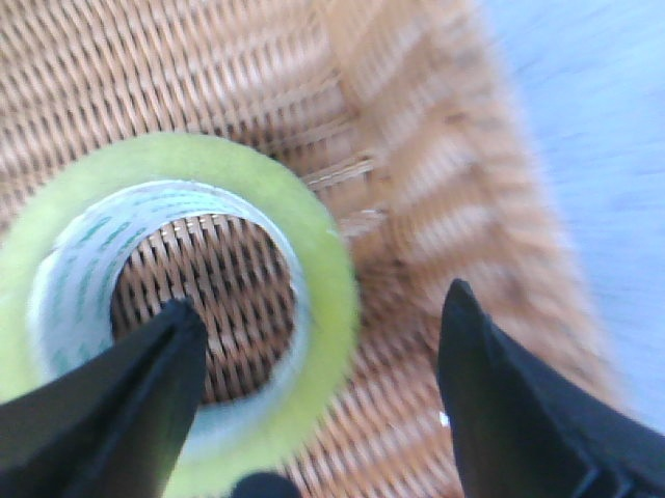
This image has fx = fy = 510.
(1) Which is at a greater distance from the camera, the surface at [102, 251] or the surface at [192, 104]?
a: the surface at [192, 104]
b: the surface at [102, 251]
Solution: a
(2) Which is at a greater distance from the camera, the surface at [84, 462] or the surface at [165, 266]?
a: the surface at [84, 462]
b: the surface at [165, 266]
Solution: b
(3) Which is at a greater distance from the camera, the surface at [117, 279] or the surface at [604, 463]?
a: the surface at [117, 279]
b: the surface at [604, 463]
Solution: a
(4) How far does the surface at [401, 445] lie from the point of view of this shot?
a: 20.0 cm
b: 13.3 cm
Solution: a
